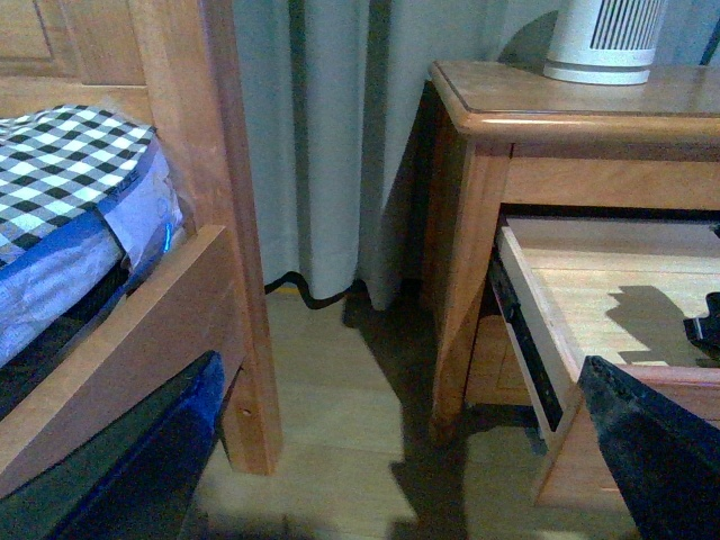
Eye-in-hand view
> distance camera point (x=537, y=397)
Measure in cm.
32.1
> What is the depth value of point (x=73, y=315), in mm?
274
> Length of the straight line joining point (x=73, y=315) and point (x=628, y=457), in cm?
29.6
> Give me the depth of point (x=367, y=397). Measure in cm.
75.3
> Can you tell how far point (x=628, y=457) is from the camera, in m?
0.086
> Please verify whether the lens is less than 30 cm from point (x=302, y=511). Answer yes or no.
No
